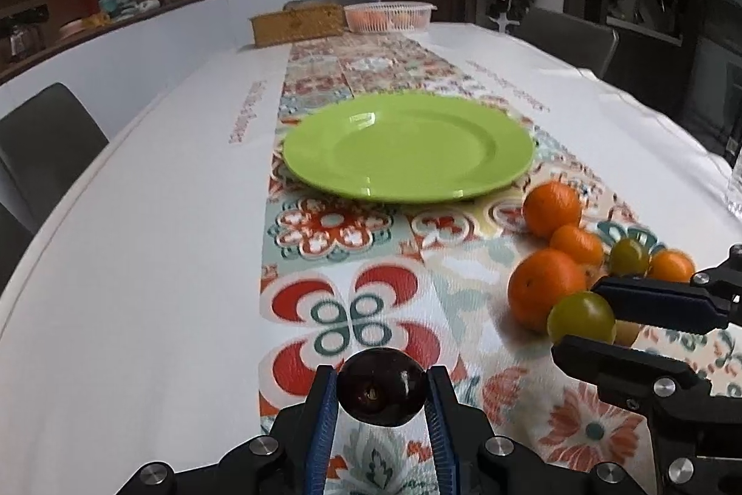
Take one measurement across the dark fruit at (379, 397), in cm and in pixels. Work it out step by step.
Actual span ≈ 2.6 cm
Opposite edges: (374, 425), (390, 348)
Span in the image = √((390 - 374)² + (425 - 348)²) = 79 px
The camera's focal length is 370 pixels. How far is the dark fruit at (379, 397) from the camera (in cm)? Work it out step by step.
Depth = focal length · actual span / span in the image = 370 · 2.6 / 79 = 12.2 cm
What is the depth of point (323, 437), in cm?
9.4
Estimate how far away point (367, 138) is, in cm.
33.8
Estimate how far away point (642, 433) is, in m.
0.137
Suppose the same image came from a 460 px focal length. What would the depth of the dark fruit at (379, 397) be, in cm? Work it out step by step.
Depth = focal length · actual span / span in the image = 460 · 2.6 / 79 = 15.1 cm
